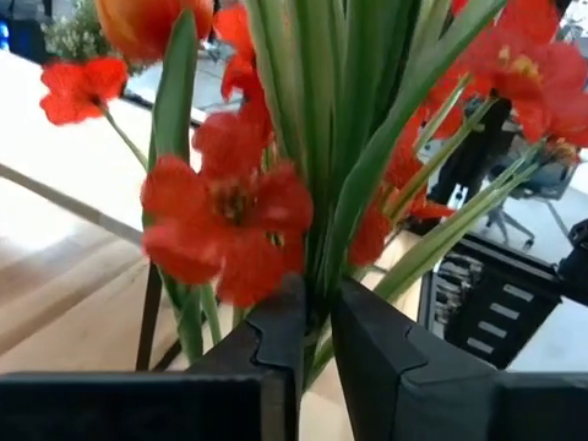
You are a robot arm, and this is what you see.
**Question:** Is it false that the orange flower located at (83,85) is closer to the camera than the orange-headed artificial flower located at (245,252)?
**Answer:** Yes

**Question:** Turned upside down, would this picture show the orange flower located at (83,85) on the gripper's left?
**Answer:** No

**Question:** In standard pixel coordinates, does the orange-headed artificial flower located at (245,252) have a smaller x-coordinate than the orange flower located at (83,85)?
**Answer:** No

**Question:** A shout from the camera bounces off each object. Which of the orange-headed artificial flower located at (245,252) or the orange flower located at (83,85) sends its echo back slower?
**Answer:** The orange flower

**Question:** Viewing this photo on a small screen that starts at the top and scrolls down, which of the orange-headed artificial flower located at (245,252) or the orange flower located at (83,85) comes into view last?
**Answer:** The orange-headed artificial flower

